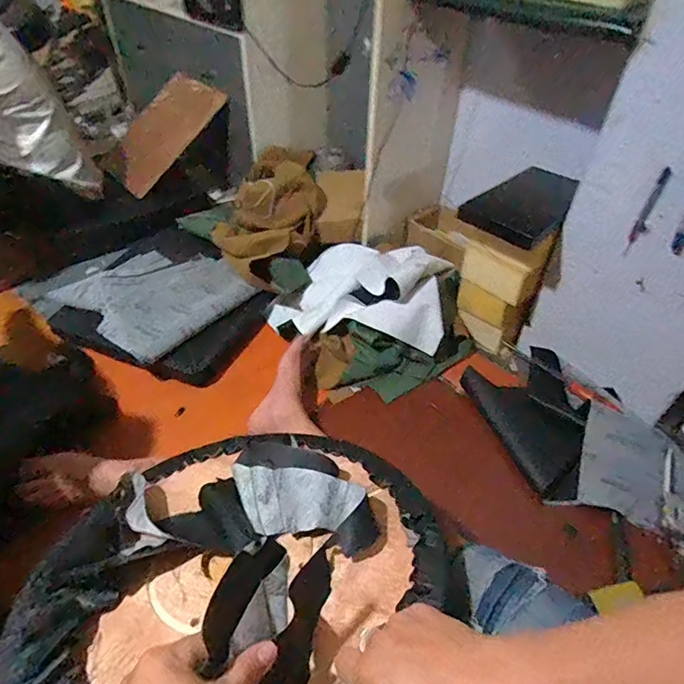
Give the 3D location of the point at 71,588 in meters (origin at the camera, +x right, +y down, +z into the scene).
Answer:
(-0.298, 0.271, 0.519)

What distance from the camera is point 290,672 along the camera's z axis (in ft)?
1.51

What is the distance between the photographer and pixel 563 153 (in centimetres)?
97.2

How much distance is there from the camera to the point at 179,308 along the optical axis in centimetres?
105.3

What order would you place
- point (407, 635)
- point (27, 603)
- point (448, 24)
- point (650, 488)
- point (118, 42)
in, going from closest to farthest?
1. point (407, 635)
2. point (27, 603)
3. point (650, 488)
4. point (448, 24)
5. point (118, 42)

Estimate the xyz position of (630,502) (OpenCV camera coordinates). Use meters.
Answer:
(0.495, 0.275, 0.808)

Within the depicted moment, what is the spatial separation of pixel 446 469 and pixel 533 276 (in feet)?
1.39

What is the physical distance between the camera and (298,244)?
1.18 m

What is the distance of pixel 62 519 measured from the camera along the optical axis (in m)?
0.73

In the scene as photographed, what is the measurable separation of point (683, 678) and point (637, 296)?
68.7 centimetres

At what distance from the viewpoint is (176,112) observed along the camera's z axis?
1.42 m

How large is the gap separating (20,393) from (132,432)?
0.21 meters

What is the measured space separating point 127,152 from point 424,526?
144.7cm

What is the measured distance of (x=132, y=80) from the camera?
1778mm

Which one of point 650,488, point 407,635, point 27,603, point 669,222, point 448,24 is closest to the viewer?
point 407,635

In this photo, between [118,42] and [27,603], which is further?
[118,42]

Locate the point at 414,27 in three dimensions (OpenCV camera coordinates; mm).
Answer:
(149, -644, 965)

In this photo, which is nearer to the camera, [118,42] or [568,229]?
[568,229]

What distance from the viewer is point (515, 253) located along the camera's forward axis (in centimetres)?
91.6

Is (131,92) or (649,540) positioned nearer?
(649,540)

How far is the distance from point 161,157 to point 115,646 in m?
1.36

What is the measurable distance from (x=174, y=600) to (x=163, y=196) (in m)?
1.27

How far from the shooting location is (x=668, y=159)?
74.0cm
